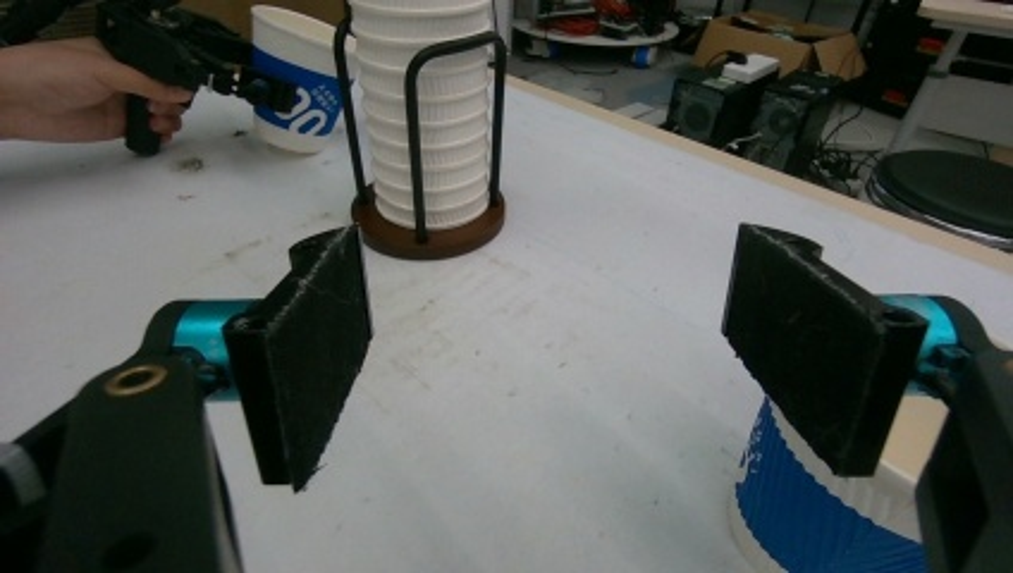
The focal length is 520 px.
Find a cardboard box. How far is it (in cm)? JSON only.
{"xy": [811, 46], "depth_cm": 208.7}
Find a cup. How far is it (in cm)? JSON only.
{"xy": [292, 39], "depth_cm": 38.3}
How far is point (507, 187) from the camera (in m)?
0.41
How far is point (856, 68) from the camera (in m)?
2.27
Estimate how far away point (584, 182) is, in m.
0.42
